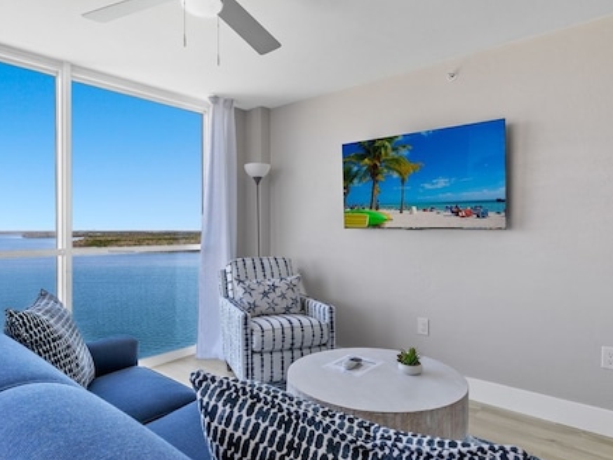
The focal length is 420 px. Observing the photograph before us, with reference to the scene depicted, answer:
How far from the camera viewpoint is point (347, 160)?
3530 mm

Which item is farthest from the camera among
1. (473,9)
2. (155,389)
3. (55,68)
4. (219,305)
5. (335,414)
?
(219,305)

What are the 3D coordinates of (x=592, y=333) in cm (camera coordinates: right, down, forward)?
(169, 61, 256)

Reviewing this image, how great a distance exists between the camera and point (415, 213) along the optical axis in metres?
3.16

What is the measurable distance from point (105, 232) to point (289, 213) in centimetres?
165

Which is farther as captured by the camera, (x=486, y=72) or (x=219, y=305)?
(x=219, y=305)

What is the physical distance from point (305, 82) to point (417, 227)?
1.49m

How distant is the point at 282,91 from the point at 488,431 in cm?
296

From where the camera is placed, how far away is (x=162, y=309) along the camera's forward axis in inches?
150

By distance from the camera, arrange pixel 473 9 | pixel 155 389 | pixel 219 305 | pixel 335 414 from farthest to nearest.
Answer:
pixel 219 305
pixel 473 9
pixel 155 389
pixel 335 414

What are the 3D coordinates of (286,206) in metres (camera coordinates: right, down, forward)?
(-0.20, -0.22, 4.09)

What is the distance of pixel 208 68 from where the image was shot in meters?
3.10

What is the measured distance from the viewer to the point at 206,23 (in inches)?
95.1

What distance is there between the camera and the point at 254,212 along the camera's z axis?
4182 mm

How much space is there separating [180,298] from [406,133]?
2.51m

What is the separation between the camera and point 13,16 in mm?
2267

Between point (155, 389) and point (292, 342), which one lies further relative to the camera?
point (292, 342)

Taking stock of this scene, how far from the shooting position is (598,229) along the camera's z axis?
255cm

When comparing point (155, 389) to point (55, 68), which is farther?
point (55, 68)

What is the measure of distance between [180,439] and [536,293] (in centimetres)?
234

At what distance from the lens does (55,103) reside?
2974 millimetres

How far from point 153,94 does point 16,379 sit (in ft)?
10.8

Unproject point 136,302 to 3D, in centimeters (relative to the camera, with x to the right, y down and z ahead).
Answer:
(-152, 65, 365)
